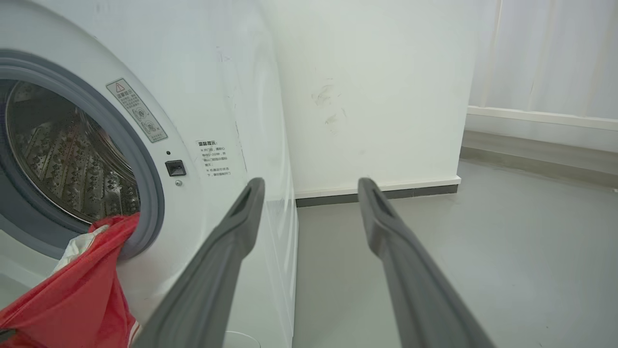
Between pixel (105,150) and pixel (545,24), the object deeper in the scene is pixel (545,24).
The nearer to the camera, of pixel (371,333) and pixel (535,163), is pixel (371,333).
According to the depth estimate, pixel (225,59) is 26.1 centimeters from the camera.
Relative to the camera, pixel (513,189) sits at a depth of 101.9 centimeters.
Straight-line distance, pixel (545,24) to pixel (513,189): 85.6 centimeters.
